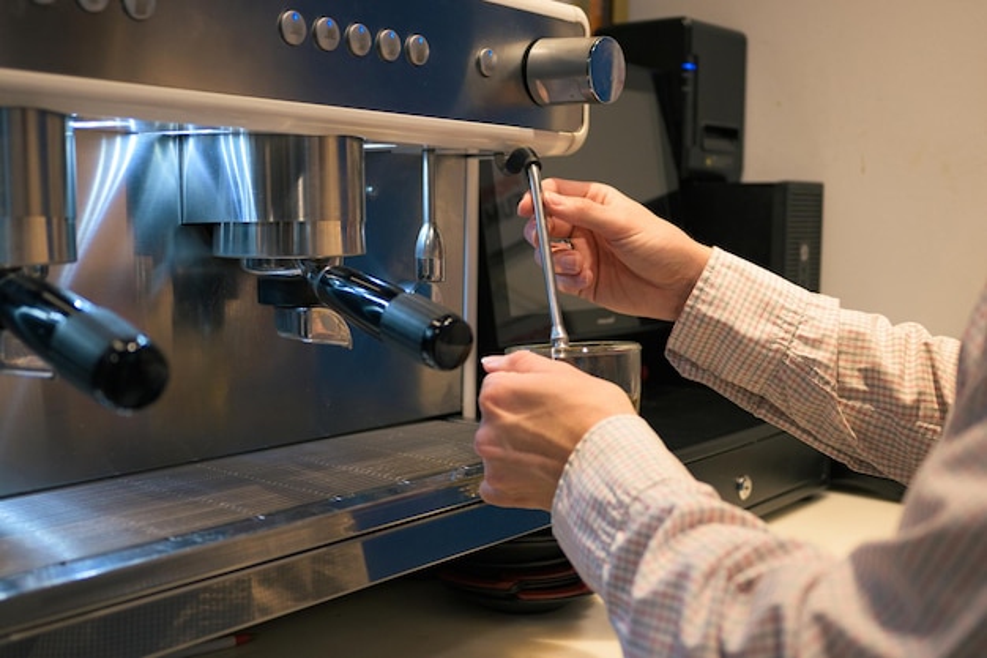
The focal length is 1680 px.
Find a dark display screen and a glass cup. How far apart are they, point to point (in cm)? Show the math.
Dark display screen: at (604, 161), depth ≈ 177.1 cm
Glass cup: at (599, 362), depth ≈ 113.9 cm
Offset in the image plane ≈ 20.4 cm
Depth offset = 177.1 − 113.9 = 63.2 cm
Total distance = √(offset in the image plane² + depth offset²) = √(20.4² + 63.2²) = 66.4 cm
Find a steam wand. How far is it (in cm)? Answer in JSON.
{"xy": [544, 240], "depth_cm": 121.1}
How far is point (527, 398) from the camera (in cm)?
106.4
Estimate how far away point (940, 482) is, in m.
0.887
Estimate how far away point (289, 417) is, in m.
1.357
